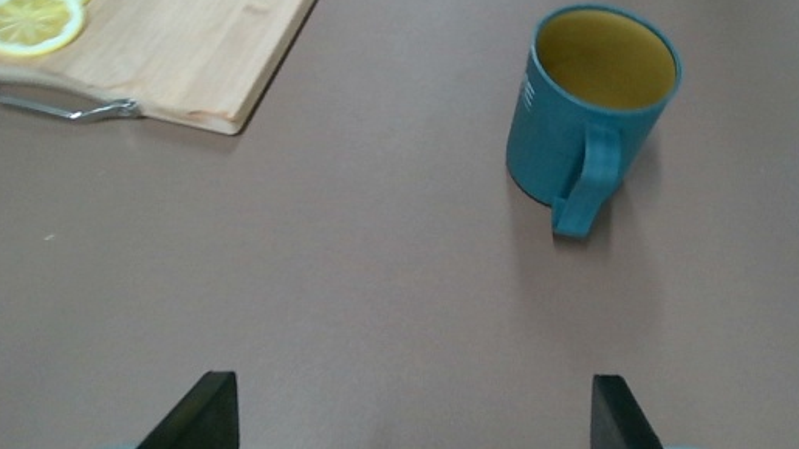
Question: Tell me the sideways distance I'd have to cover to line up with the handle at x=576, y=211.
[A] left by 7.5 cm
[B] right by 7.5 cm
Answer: B

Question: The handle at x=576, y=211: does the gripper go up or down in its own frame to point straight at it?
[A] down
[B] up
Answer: B

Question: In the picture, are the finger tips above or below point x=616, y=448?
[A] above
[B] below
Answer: A

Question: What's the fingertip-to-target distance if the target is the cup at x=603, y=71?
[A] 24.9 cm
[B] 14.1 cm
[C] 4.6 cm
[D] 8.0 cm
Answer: A

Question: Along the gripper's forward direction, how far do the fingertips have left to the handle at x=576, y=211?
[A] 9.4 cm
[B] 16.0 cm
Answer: B

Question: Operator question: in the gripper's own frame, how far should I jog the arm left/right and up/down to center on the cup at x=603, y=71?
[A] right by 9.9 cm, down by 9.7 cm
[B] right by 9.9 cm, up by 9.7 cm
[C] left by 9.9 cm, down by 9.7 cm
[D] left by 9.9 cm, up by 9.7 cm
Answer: B

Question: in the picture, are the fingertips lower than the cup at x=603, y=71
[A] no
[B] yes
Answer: B

